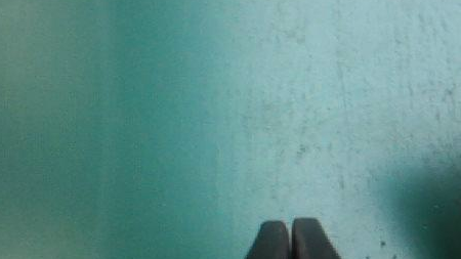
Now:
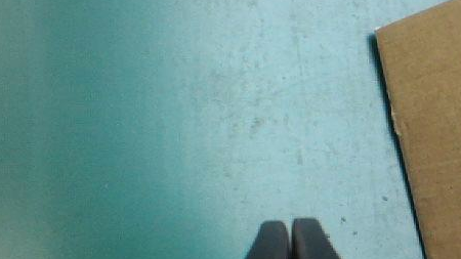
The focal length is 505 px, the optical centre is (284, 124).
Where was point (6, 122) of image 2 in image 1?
[80, 144]
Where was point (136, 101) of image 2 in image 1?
[193, 128]
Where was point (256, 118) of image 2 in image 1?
[302, 145]
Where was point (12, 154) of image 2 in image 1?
[84, 172]
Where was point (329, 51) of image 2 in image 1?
[371, 85]
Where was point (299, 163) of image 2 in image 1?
[342, 189]
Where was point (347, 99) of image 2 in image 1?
[389, 130]
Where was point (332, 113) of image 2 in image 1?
[374, 142]
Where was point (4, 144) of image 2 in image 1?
[78, 164]
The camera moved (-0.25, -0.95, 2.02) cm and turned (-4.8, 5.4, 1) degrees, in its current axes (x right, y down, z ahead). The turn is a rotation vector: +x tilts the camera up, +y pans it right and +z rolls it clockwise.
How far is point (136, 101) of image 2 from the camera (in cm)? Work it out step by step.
Same point in image 1: (193, 128)
Lens distortion: small
With the camera's turn undone = (193, 128) rotated by (4.8, -5.4, -1) degrees = (142, 87)
Parallax in y = 87 − 101 = -14 px
Pixels from centre = 87 − 124 = -37 px
Depth = (focal length × move down − pixels from centre × move ahead) ÷ parallax = (505 × (-0.95) − (-37) × 2.02) ÷ (-14) = (-479.75 − (-74.74)) ÷ (-14) = -405.01 ÷ (-14) = 28.9 cm
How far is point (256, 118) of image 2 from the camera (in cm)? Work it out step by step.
Same point in image 1: (302, 145)
Lens distortion: small
With the camera's turn undone = (302, 145) rotated by (4.8, -5.4, -1) degrees = (254, 103)
Parallax in y = 103 − 118 = -15 px
Pixels from centre = 103 − 124 = -21 px
Depth = (focal length × move down − pixels from centre × move ahead) ÷ parallax = (505 × (-0.95) − (-21) × 2.02) ÷ (-15) = (-479.75 − (-42.42)) ÷ (-15) = -437.33 ÷ (-15) = 29.2 cm
